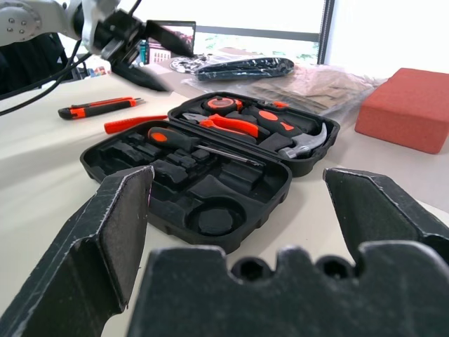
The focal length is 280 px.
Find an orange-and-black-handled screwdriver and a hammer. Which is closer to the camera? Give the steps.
Orange-and-black-handled screwdriver: pixel (103, 107), depth: about 53.0 cm
Hammer: pixel (306, 142), depth: about 36.9 cm
Depths: 36.9 < 53.0
Closer: hammer
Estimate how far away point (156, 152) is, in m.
0.367
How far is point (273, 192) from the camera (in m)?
0.302
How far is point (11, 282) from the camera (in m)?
0.232
